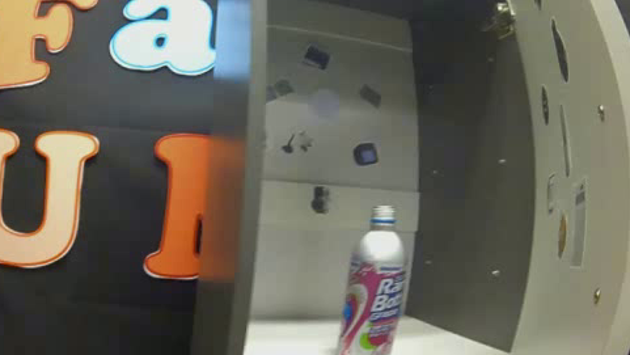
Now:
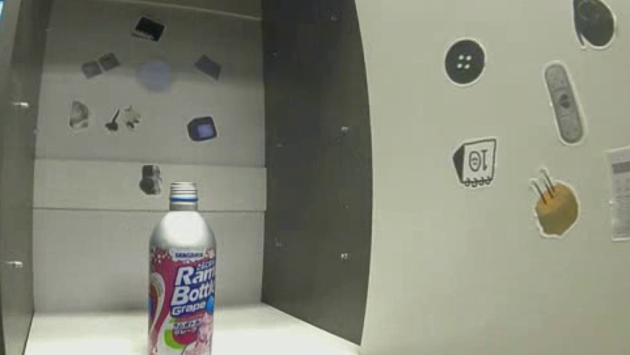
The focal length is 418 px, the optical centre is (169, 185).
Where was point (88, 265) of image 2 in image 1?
[262, 276]
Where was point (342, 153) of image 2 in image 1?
[496, 183]
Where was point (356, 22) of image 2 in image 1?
[520, 67]
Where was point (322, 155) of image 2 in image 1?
[477, 183]
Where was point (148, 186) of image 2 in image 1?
[318, 206]
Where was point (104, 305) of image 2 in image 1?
[280, 314]
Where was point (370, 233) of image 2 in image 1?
[517, 253]
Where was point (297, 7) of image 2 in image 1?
[450, 43]
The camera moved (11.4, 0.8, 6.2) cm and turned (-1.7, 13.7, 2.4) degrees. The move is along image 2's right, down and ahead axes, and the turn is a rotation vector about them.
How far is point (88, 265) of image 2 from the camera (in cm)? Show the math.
In image 1: (262, 276)
Lens distortion: too large to triangulate
Depth ~ 58.3 cm
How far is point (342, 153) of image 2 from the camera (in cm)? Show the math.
In image 1: (496, 183)
Lens distortion: too large to triangulate
Depth ~ 45.8 cm
